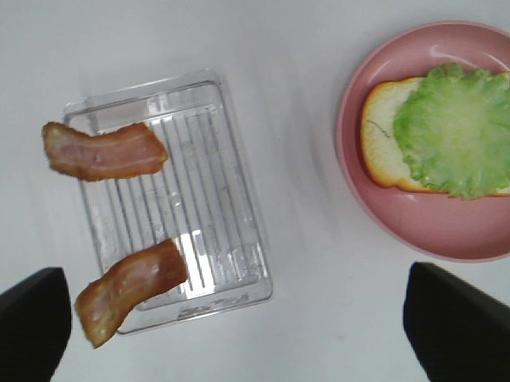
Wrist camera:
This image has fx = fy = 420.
Question: how far from the plate at pixel (408, 229) are the gripper tips right now
A rough figure will do.
Answer: 0.29 meters

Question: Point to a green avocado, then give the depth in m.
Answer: I can't tell, because I don't see any green avocado.

Question: At which pixel can you see any bacon, and how far away, in m?
Answer: (104, 152), 0.38 meters

